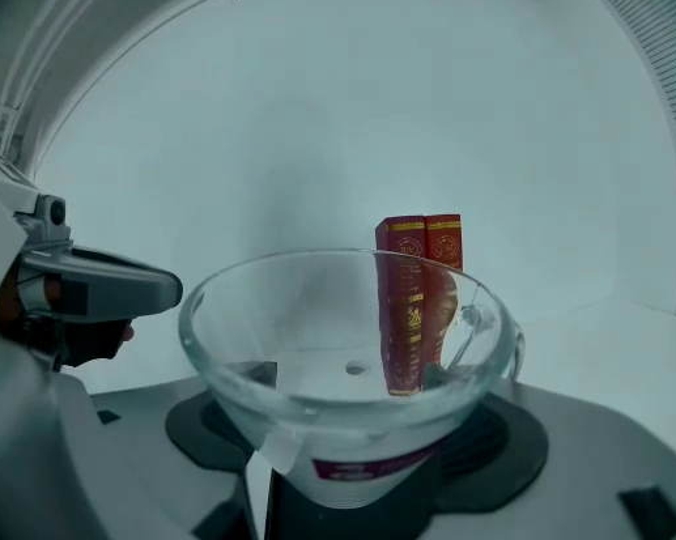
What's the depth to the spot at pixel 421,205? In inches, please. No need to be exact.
15 inches
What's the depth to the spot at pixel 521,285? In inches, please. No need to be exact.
15 inches
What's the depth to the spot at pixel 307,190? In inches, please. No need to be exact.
16 inches
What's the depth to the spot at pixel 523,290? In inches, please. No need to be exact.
15 inches
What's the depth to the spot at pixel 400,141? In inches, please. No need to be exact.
14 inches
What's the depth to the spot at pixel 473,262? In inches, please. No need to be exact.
15 inches
